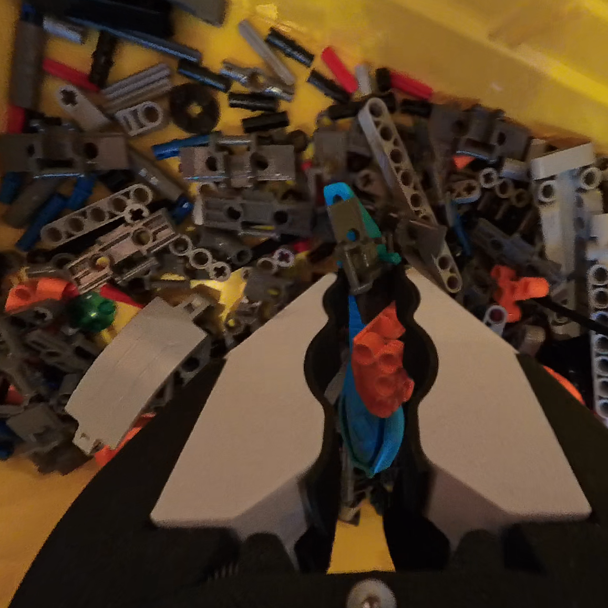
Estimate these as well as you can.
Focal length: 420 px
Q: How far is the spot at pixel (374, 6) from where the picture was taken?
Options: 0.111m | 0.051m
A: 0.111m
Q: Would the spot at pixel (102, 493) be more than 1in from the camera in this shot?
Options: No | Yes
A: Yes
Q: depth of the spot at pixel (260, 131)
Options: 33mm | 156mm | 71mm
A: 156mm
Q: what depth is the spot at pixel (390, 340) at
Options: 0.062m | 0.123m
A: 0.123m
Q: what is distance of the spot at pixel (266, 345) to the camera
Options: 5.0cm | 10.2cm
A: 10.2cm
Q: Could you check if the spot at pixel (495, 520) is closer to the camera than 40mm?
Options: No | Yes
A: No
